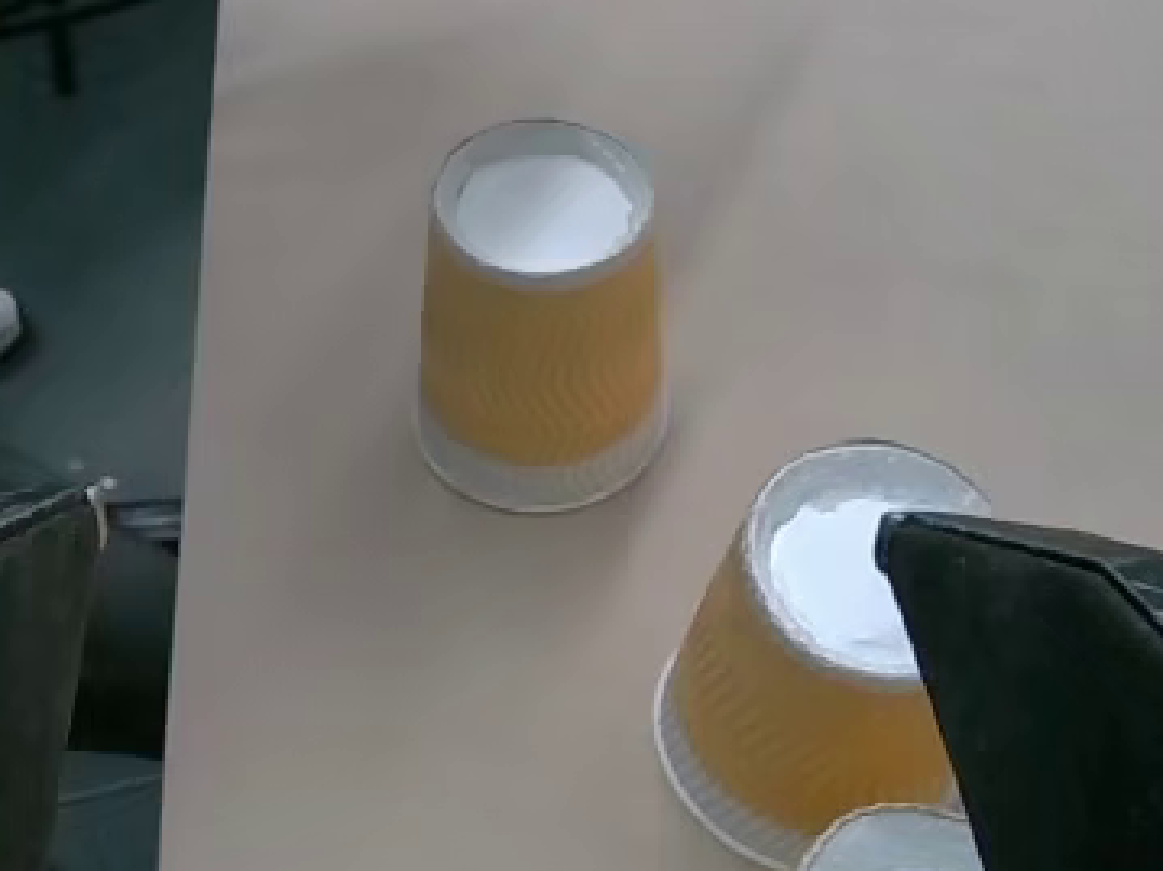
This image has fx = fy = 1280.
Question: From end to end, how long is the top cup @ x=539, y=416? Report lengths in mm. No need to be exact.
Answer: About 101 millimetres

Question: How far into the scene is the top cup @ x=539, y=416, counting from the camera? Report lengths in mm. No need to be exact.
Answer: About 319 millimetres

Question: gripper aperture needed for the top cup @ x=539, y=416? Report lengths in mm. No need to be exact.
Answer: About 58 millimetres

